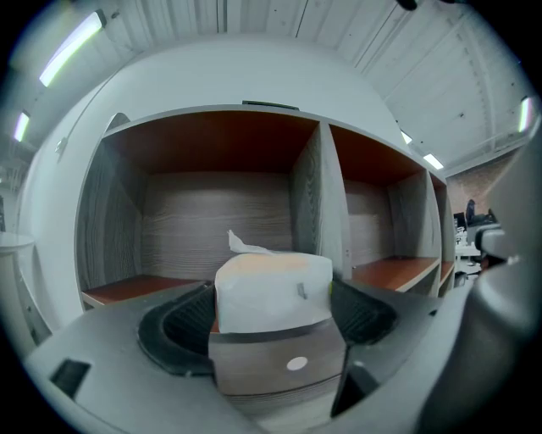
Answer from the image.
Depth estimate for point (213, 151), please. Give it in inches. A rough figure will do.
6
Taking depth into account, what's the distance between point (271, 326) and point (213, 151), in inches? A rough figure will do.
8
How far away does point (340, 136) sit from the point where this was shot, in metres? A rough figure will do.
0.14
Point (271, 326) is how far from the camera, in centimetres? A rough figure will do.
7
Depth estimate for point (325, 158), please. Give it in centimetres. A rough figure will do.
12
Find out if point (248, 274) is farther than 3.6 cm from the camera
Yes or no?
Yes
